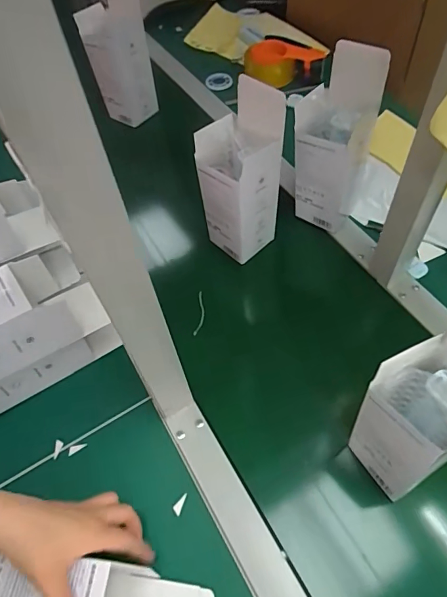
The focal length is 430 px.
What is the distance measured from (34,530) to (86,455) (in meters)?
0.143

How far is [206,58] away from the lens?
97.2 centimetres

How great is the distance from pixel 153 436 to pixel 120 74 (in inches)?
25.01

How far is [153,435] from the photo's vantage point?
1.680 ft

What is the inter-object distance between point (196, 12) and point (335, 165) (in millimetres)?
758

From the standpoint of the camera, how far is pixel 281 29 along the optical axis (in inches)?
38.05

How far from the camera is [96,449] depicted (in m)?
0.510

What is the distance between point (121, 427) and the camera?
520 mm

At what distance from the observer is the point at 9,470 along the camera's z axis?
0.497 meters

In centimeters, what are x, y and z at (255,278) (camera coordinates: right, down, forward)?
(6.8, -4.4, 91.4)

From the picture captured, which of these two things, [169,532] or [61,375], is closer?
[169,532]

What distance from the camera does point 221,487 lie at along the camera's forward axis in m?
0.480

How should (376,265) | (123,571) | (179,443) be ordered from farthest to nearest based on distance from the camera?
(376,265) > (179,443) > (123,571)

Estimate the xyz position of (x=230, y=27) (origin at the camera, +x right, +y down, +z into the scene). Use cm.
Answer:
(1.8, -65.4, 99.3)

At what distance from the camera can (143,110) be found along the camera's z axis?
2.706 ft

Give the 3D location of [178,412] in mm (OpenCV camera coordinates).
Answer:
(-52, 133, 515)

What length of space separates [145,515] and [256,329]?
1.798ft

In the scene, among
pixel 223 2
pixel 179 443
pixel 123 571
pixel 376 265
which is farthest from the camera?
pixel 223 2

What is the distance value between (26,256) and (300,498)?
1.186 m

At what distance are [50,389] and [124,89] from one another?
1.840 ft

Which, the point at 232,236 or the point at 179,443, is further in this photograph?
the point at 232,236

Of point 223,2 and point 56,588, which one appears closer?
point 56,588

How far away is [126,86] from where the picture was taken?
78.4 centimetres
